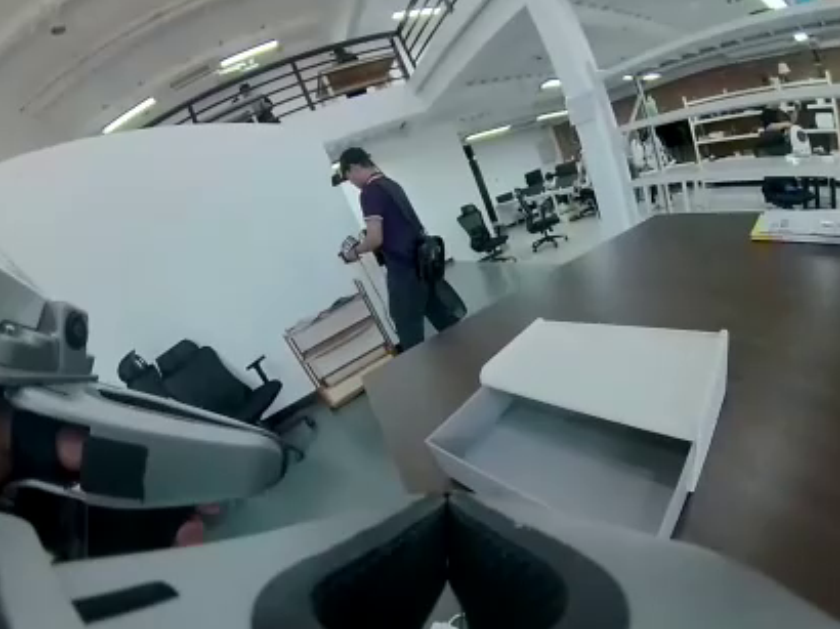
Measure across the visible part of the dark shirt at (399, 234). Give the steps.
Real span ≈ 50.1 cm
Opposite edges: (373, 181), (415, 266)
Apparent span = √((415 − 373)² + (266 − 181)²) = 95 px
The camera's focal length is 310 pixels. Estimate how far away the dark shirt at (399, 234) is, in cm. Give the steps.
Depth = focal length × real span ÷ apparent span = 310 × 50.1 ÷ 95 = 163.5 cm
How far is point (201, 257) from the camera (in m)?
2.059
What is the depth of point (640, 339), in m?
0.320
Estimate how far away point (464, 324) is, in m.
0.800
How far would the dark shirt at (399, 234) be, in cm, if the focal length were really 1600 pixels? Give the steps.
Depth = focal length × real span ÷ apparent span = 1600 × 50.1 ÷ 95 = 843.8 cm
